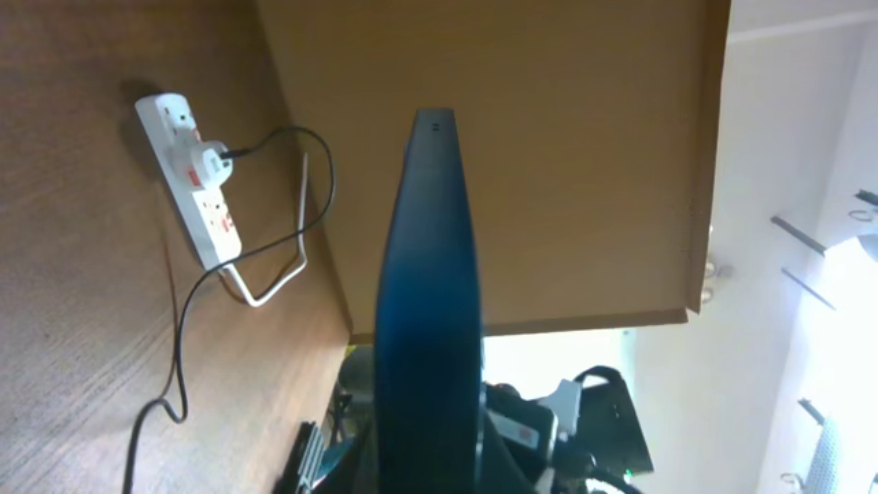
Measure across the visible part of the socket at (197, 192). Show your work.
Physical size ~ 19.8 cm
Edges: (157, 95), (226, 259)
Apparent size = sqrt((226 - 157)**2 + (259 - 95)**2) = 178 px
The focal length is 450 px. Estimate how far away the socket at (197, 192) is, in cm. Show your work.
Distance = focal length * physical size / apparent size = 450 * 19.8 / 178 = 50.1 cm
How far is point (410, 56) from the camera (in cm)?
81.0
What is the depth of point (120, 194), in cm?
43.2
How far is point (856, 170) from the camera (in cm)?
240.8
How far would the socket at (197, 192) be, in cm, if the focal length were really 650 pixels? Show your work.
Distance = focal length * physical size / apparent size = 650 * 19.8 / 178 = 72.3 cm
